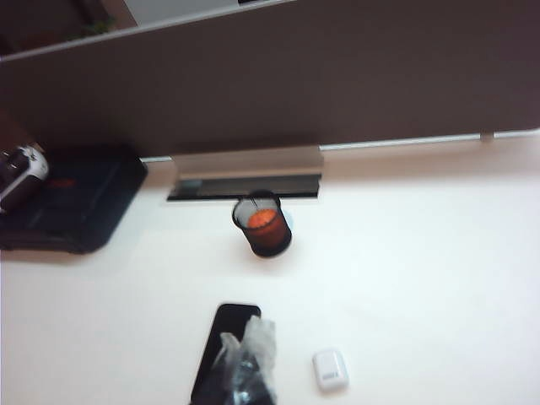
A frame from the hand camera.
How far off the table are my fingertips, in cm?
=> I'd estimate 49.3 cm.
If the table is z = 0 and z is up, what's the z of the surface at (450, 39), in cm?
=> It's 23.7 cm up.
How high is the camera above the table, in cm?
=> The camera is at 58.2 cm.
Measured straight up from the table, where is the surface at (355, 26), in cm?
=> It's 28.5 cm up.
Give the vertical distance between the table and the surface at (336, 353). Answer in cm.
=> Its height is 2.0 cm.
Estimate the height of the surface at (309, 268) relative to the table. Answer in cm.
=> It's 0.0 cm up.
